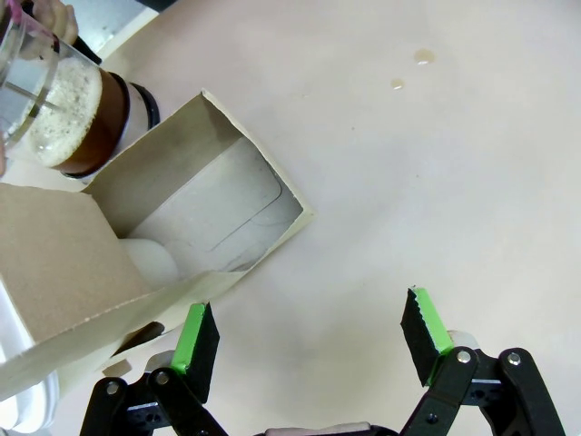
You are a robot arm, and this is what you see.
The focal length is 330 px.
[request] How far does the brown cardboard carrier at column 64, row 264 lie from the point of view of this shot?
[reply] Roughly 11 cm from the viewpoint.
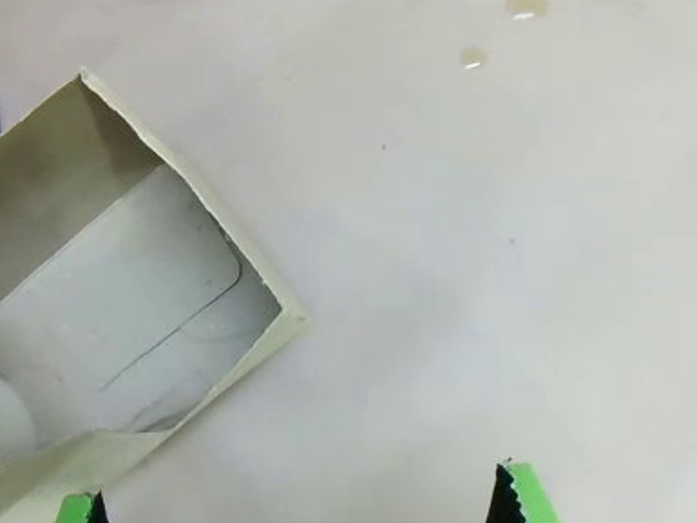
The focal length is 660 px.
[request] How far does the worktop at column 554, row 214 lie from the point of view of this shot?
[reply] Roughly 24 cm from the viewpoint.
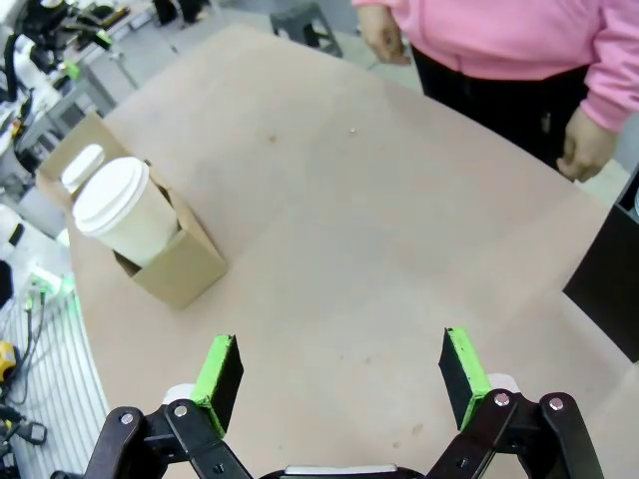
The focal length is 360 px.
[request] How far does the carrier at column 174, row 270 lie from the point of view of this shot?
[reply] Roughly 37 cm from the viewpoint.
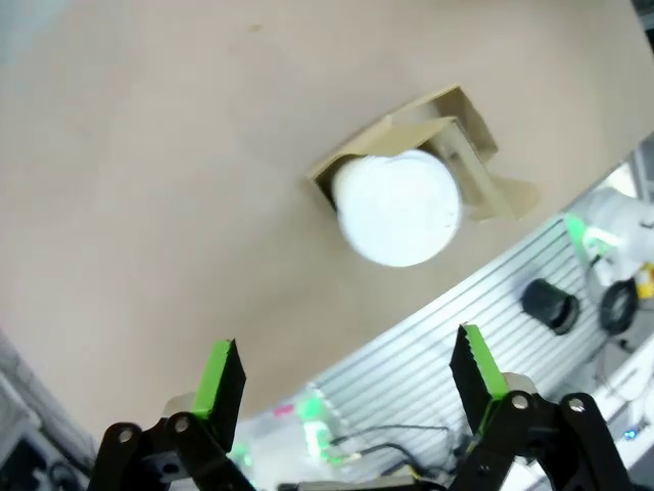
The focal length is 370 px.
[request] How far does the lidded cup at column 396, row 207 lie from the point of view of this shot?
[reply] Roughly 26 cm from the viewpoint.
